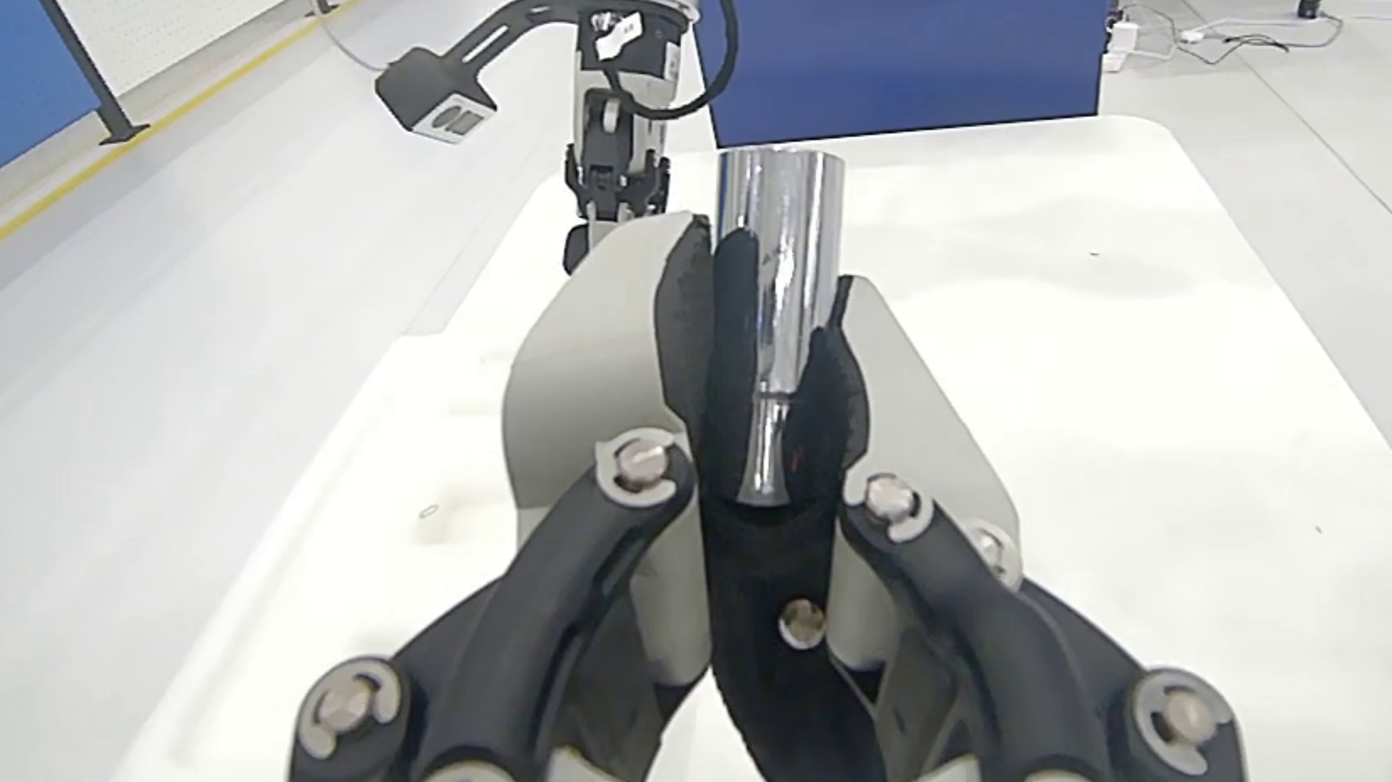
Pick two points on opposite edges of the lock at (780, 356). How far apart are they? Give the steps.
Physical size ≈ 5.4 cm
Endpoints: (780, 146), (780, 502)
Size in the image = 502 - 146 = 356 px
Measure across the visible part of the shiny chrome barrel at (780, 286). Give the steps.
Physical size ≈ 5.5 cm
Endpoints: (780, 146), (780, 504)
Size in the image = 504 - 146 = 358 px
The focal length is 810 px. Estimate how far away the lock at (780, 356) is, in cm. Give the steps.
Distance from the camera = focal length × physical size / size in the image = 810 × 5.4 / 356 = 12.3 cm
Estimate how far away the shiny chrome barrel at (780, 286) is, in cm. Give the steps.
Distance from the camera = focal length × physical size / size in the image = 810 × 5.5 / 358 = 12.4 cm
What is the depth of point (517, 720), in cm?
6.5
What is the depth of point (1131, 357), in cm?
49.0
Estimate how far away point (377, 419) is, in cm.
49.4
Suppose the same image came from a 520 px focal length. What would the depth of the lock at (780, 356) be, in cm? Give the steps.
Distance from the camera = focal length × physical size / size in the image = 520 × 5.4 / 356 = 7.9 cm
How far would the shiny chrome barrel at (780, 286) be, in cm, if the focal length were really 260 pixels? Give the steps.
Distance from the camera = focal length × physical size / size in the image = 260 × 5.5 / 358 = 4.0 cm
